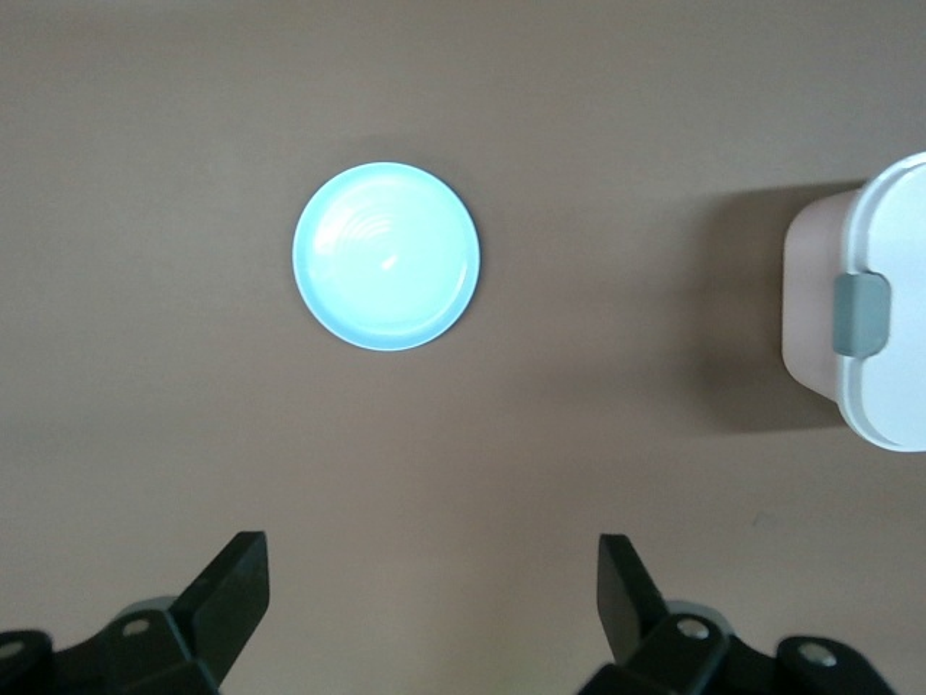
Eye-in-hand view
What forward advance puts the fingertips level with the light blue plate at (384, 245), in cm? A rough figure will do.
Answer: 42 cm or so.
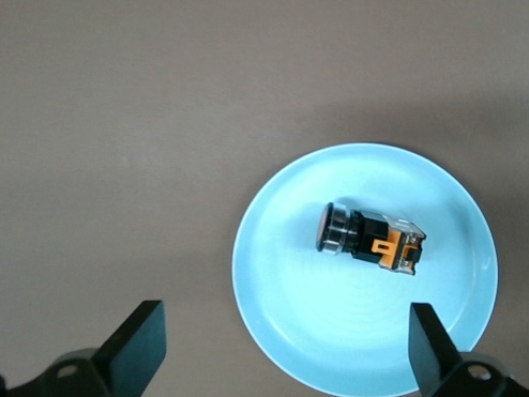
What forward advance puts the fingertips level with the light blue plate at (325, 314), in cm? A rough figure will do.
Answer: 14 cm or so.
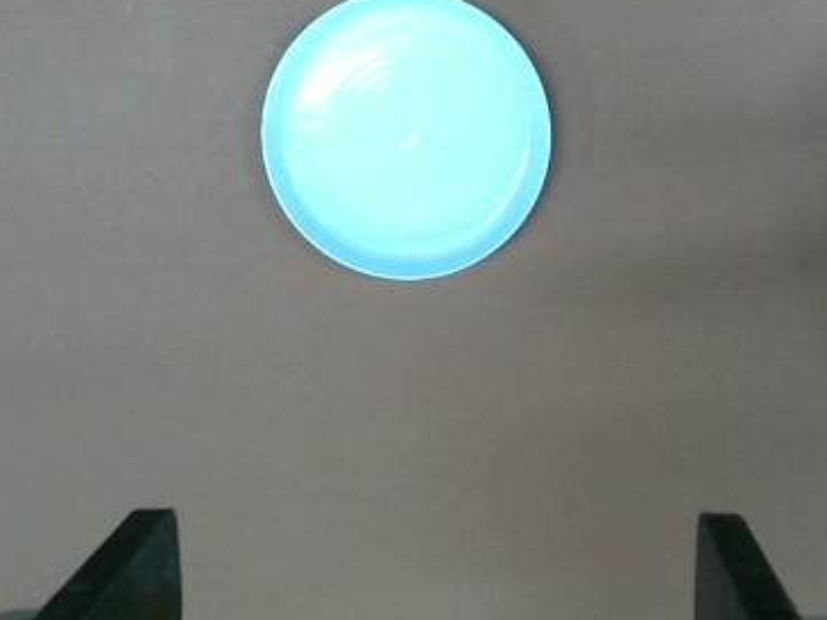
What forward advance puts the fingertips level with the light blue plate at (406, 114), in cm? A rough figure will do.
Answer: 42 cm or so.
